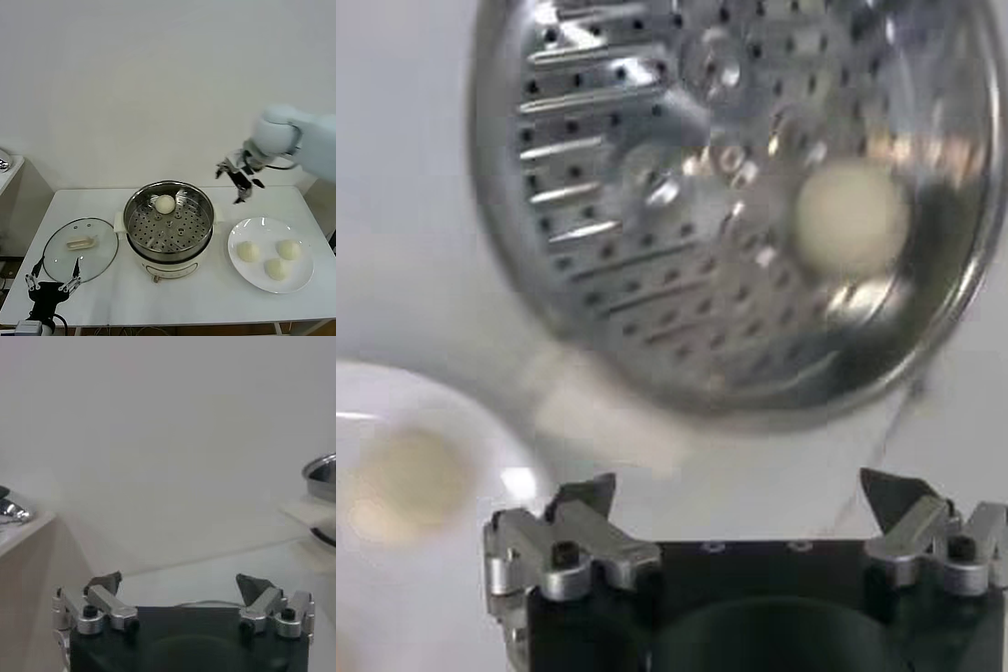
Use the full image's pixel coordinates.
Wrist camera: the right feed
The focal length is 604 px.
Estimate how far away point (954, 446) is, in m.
0.64
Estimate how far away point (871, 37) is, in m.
0.39
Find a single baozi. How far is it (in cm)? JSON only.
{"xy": [852, 211], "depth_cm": 35.7}
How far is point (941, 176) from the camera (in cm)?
38.0
